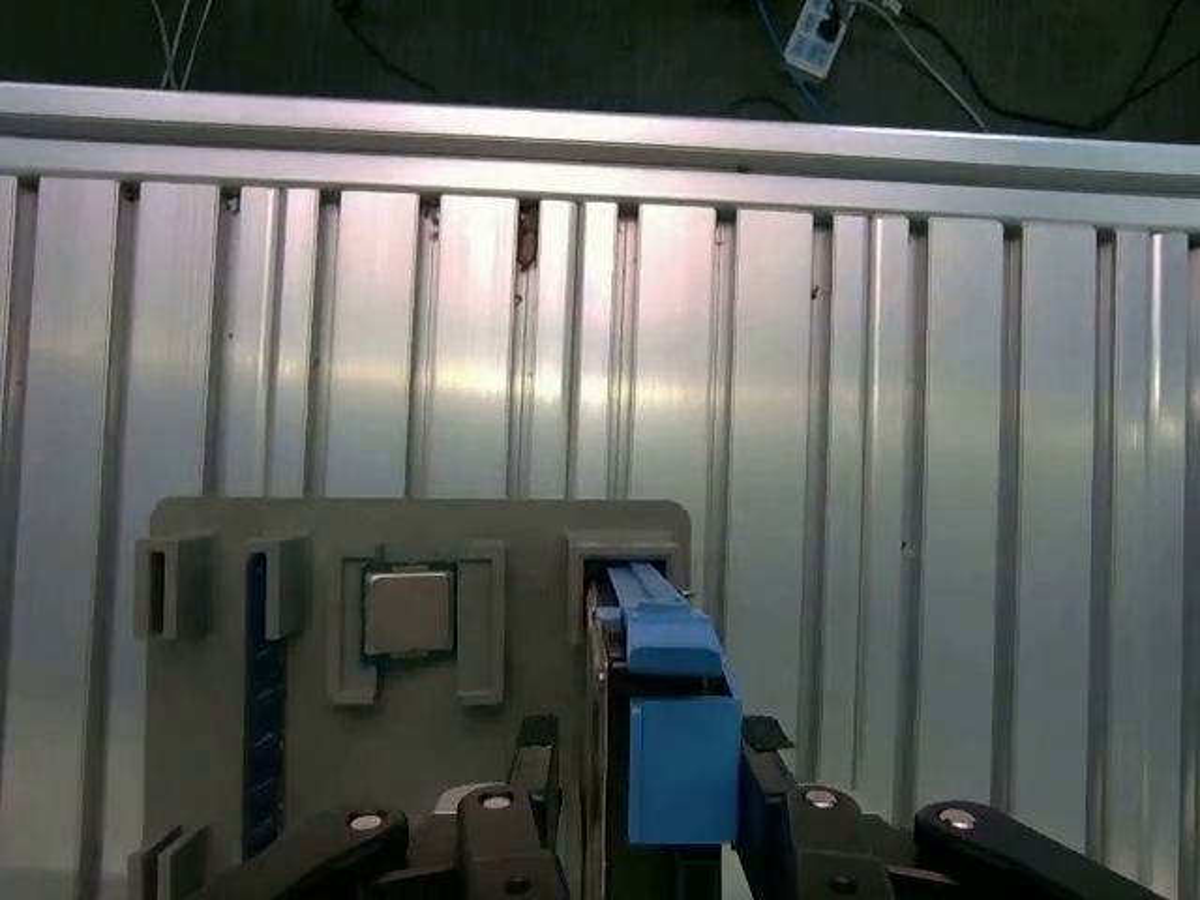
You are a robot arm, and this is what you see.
How wide is the small square silver chip, for grasping purposes? -> For the small square silver chip, the width is 0.032 m.
Tell me the distance from the viewpoint to the small square silver chip. -> Looking through the camera, the small square silver chip is about 0.275 m away.
